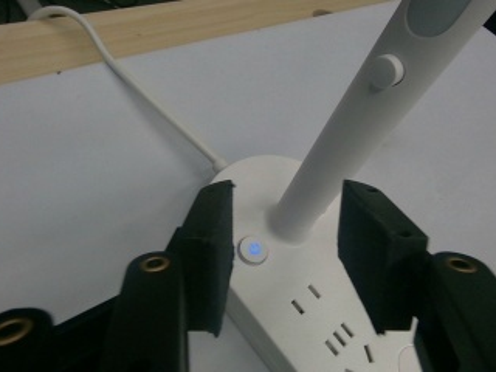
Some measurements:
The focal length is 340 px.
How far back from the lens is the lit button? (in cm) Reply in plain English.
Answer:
The picture puts the lit button at a depth of 17.4 centimetres.
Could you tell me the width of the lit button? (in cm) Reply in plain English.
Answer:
The lit button is roughly 1.4 centimetres across.
